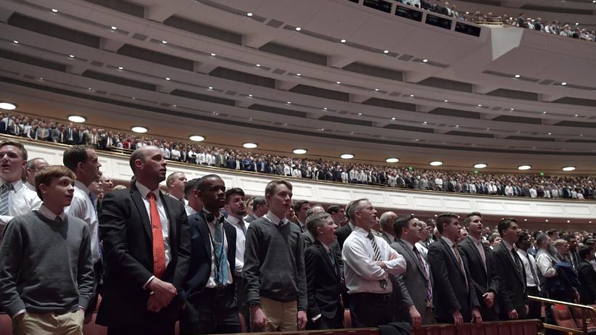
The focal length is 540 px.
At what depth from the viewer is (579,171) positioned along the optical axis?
80.5 feet

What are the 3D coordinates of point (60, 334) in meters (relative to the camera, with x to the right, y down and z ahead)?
(-1.15, 0.81, 2.63)

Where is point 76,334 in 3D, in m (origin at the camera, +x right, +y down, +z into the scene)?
(-1.09, 0.82, 2.68)

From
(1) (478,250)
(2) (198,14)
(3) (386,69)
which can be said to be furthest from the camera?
(3) (386,69)

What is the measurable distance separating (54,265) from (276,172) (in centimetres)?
1381

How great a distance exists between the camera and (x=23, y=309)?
251 cm

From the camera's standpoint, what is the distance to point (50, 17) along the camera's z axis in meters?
12.5

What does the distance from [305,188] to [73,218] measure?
13507 mm

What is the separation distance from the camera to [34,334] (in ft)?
8.39

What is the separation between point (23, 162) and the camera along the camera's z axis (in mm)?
3525

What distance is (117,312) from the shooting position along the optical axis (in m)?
2.70

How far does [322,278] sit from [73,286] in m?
1.89

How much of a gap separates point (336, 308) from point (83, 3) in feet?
35.4

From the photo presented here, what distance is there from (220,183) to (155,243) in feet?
2.30

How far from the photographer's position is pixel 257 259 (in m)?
3.68

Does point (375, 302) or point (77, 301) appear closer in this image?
point (77, 301)

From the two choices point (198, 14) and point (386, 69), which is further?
point (386, 69)

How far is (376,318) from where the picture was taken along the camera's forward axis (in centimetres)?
384

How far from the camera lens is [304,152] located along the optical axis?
828 inches

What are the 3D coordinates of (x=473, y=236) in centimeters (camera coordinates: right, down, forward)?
(165, 65, 503)

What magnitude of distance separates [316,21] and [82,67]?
6536 mm

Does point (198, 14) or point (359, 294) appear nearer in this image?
point (359, 294)

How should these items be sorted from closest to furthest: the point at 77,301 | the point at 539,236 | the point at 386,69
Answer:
the point at 77,301 < the point at 539,236 < the point at 386,69
